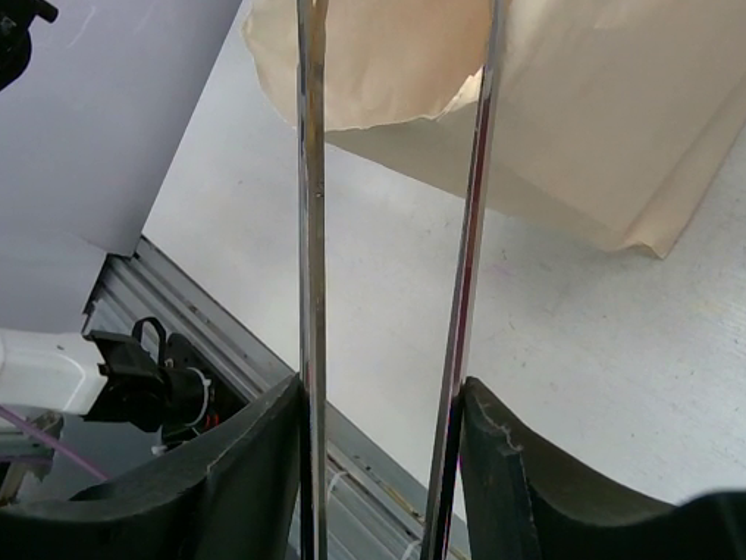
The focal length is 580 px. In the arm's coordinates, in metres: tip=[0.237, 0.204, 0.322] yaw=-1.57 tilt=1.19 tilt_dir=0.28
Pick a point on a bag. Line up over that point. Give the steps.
Bag: pixel (682, 36)
Where the gripper would land: (646, 428)
Gap right in the image: about 0.063 m
Gap up in the image: about 0.187 m
Image right, in the arm's axes = (cos(yaw), sin(yaw)) = (cos(-1.57), sin(-1.57)) = (0.001, -1.000)
Image up, in the arm's axes = (-sin(yaw), cos(yaw)) = (1.000, 0.001)
Move = gap right * image right + gap up * image up = 0.063 * (0.001, -1.000) + 0.187 * (1.000, 0.001) = (0.187, -0.063) m
New position = tip + move = (0.237, 0.204) + (0.187, -0.063) = (0.424, 0.141) m
Distance to move = sqrt(0.187^2 + (-0.063)^2) = 0.197 m
Lined up before moving (within 0.02 m)? 0.197 >= 0.02, so no
